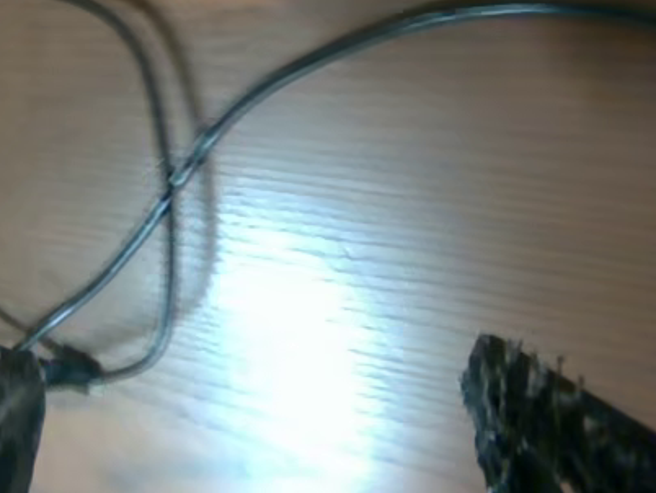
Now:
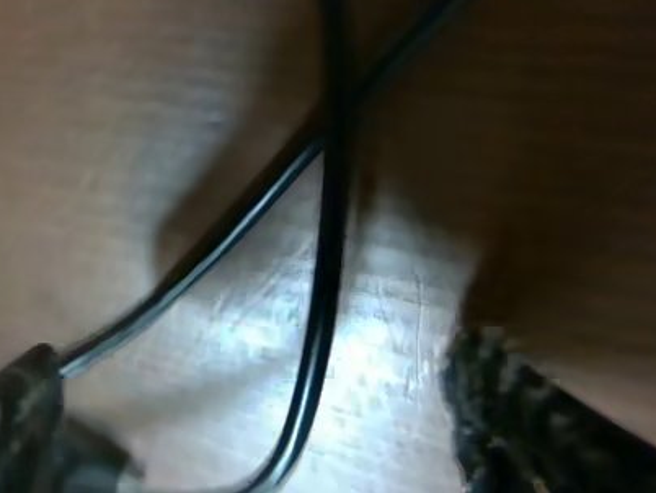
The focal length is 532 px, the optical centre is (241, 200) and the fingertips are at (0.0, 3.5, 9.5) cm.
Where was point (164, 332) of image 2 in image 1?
[115, 288]
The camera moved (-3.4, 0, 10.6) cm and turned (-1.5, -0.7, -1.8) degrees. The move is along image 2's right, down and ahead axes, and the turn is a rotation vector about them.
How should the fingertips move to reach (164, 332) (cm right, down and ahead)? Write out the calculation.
In image 1: (115, 288)
Lens distortion: small
Corrected for the turn = (115, 288) rotated by (1.5, 0.7, 1.8) degrees = (120, 270)
Parallax in y = 270 − 332 = -62 px
Pixels from centre = 270 − 200 = 70 px
Depth = (focal length × move down − pixels from centre × move ahead) ÷ parallax = (532 × 0 − 70 × 10.6) ÷ (-62) = (0 − 742) ÷ (-62) = -742 ÷ (-62) = 12.0 cm
Right of the camera = (x − centre x) × depth ÷ focal length = (164 − 241) × 12.0 ÷ 532 = -1.7 cm
Down from the camera = (y − centre y) × depth ÷ focal length = (332 − 200) × 12.0 ÷ 532 = 3.0 cm
Offset = (right, down, depth) − fingertips = (-1.7, 3.0, 12.0) − (0.0, 3.5, 9.5) = (-1.7, -0.5, 2.5) cm
Is that point where the fingertips would close? no
